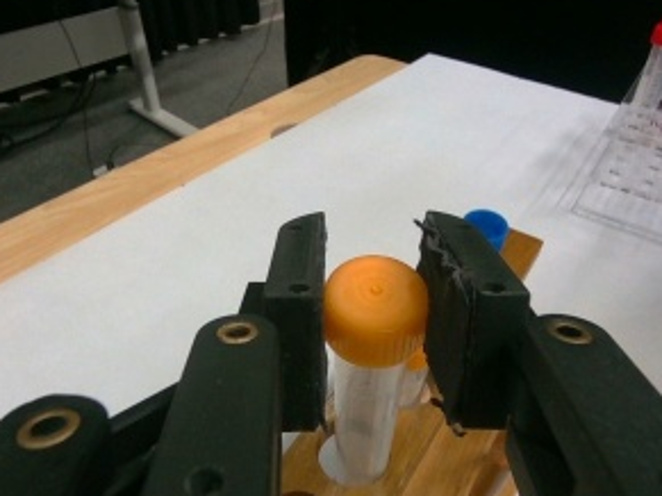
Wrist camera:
- distance from the orange-capped tube near (369, 360) to the point at (5, 290): 31.4 centimetres.
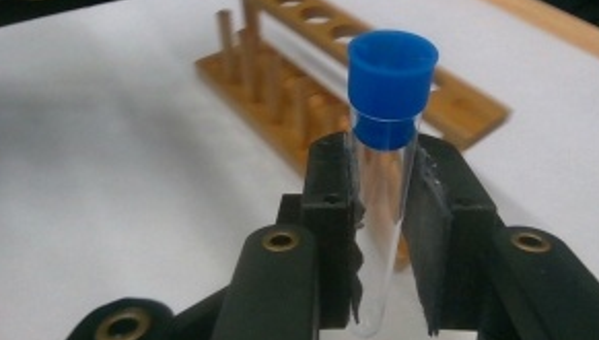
- distance from the blue-capped test tube near (379, 200) to the point at (213, 46): 37.5 centimetres.
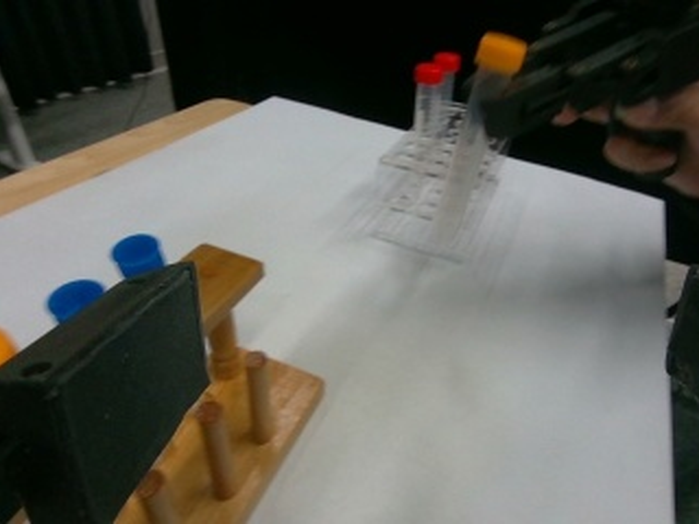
- distance from the point at (302, 151) to the point at (531, 186): 25.1 centimetres.
